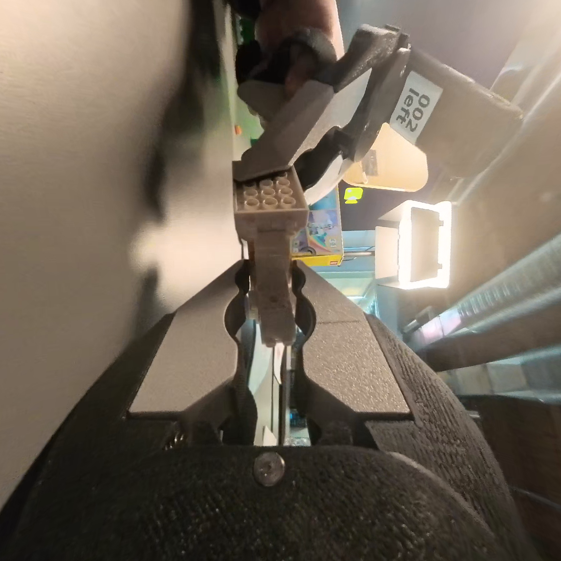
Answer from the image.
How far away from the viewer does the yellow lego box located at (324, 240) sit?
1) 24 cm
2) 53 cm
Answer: 2)
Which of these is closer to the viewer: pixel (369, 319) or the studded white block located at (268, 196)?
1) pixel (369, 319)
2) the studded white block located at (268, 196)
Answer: 1)
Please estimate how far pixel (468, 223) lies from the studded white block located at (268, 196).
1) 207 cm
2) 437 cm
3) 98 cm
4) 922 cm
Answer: 2)
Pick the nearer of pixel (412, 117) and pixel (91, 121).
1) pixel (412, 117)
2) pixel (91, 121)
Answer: 2)
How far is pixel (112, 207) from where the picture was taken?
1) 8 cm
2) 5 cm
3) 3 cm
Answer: 1)
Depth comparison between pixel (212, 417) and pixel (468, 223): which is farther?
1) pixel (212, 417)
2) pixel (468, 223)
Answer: 2)
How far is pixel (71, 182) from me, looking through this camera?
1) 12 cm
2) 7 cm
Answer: 2)
